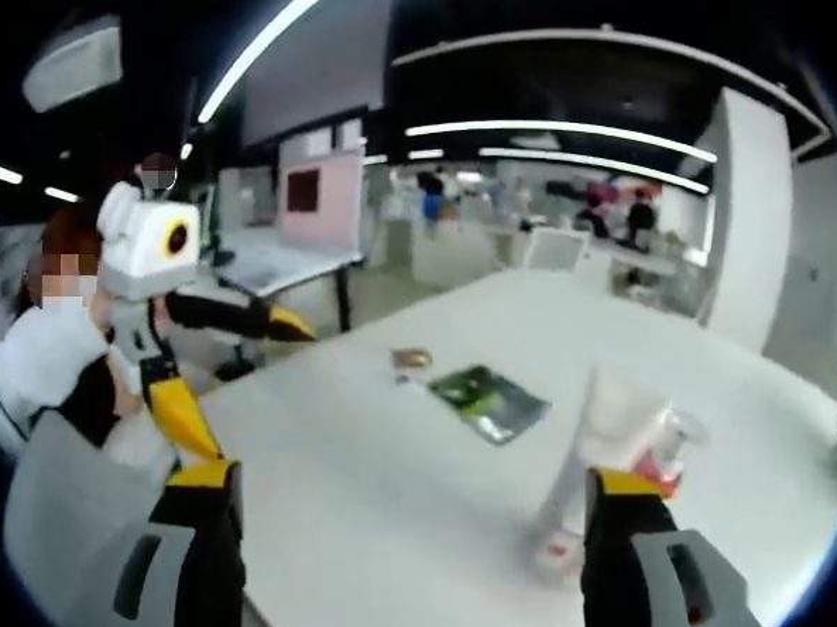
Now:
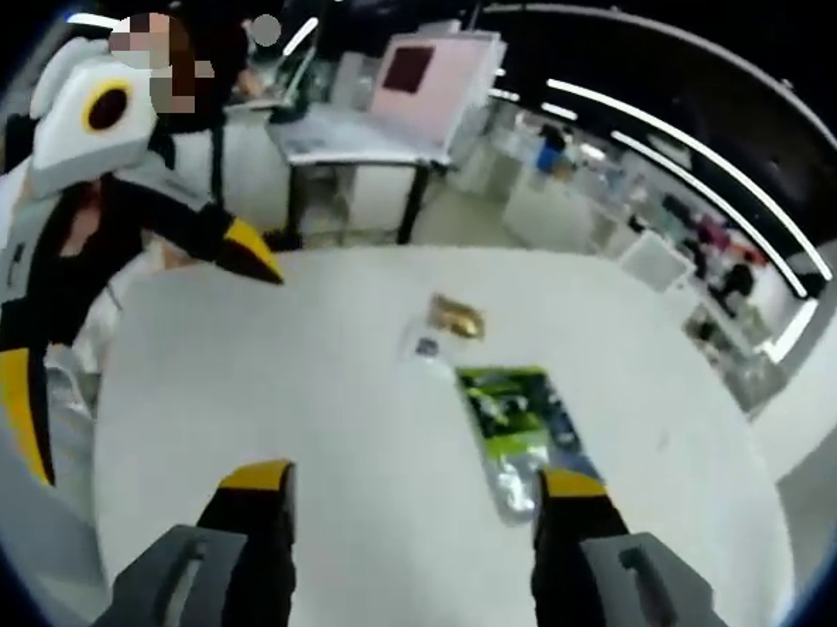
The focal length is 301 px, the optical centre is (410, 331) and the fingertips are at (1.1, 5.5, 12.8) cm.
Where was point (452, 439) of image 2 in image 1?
[440, 419]
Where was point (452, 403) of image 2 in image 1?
[431, 402]
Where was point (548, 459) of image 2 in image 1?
[507, 406]
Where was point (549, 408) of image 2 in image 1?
[494, 381]
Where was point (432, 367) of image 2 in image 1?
[410, 389]
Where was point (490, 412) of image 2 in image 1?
[456, 396]
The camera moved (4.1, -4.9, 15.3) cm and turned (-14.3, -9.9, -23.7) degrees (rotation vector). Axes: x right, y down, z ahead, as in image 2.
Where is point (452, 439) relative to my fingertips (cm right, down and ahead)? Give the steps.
Same point in image 1: (440, 419)
Lens distortion: small
Corrected for the turn = (440, 419) rotated by (14.3, 9.9, 23.7) degrees = (468, 359)
Parallax in y = 359 - 439 = -80 px
Pixels from centre = 359 - 331 = 28 px
Depth = (focal length * move down - pixels from centre * move ahead) / parallax = (301 * (-4.9) - 28 * 15.3) / (-80) = (-1474.9 - 428.4) / (-80) = -1903.3 / (-80) = 23.8 cm
Right of the camera: about 3.5 cm
Down from the camera: about 9.0 cm
From the fingertips = (right, down, depth) - fingertips = (3.5, 9.0, 23.8) - (1.1, 5.5, 12.8) = (2.4, 3.5, 11.0) cm
If I closed now, would that point be between the fingertips? no
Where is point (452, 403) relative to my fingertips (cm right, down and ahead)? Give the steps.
Same point in image 1: (431, 402)
Lens distortion: small
Corrected for the turn = (431, 402) rotated by (14.3, 9.9, 23.7) degrees = (467, 341)
Parallax in y = 341 - 403 = -62 px
Pixels from centre = 341 - 331 = 10 px
Depth = (focal length * move down - pixels from centre * move ahead) / parallax = (301 * (-4.9) - 10 * 15.3) / (-62) = (-1474.9 - 153) / (-62) = -1627.9 / (-62) = 26.3 cm
Right of the camera: about 3.7 cm
Down from the camera: about 6.4 cm
From the fingertips = (right, down, depth) - fingertips = (3.7, 6.4, 26.3) - (1.1, 5.5, 12.8) = (2.6, 0.9, 13.5) cm
If I closed now, would that point be between the fingertips? no
